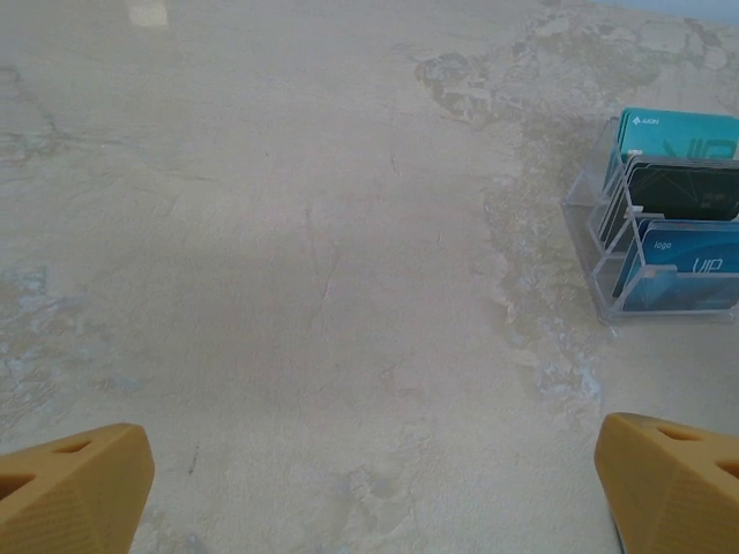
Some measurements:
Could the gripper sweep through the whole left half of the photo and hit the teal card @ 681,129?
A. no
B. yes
A
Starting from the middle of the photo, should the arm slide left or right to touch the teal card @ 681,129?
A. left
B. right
B
